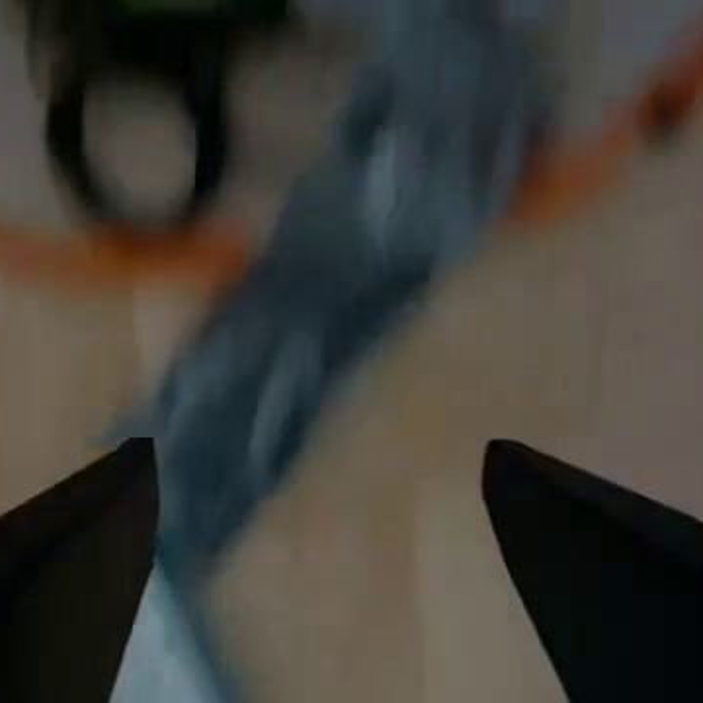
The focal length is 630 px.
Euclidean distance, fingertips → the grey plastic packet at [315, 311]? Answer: approximately 11 centimeters
